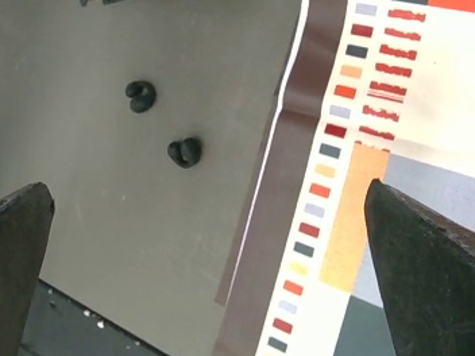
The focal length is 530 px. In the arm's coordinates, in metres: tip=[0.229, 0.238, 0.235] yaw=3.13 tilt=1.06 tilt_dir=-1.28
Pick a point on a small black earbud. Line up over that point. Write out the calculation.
Small black earbud: at (184, 151)
Going straight down, the gripper lands at: (371, 187)
Error right in the picture ≈ -0.136 m
Error up in the picture ≈ 0.025 m
Picture right, in the arm's axes = (cos(yaw), sin(yaw)) = (cos(3.13), sin(3.13)) = (-1.000, 0.012)
Picture up, in the arm's axes = (-sin(yaw), cos(yaw)) = (-0.012, -1.000)
Move = error right * picture right + error up * picture up = -0.136 * (-1.000, 0.012) + 0.025 * (-0.012, -1.000) = (0.136, -0.027) m
New position = tip + move = (0.229, 0.238) + (0.136, -0.027) = (0.365, 0.211) m
Distance to move = sqrt(0.136^2 + (-0.027)^2) = 0.139 m
Already lined up (within 0.02 m)? 0.139 >= 0.02, so no
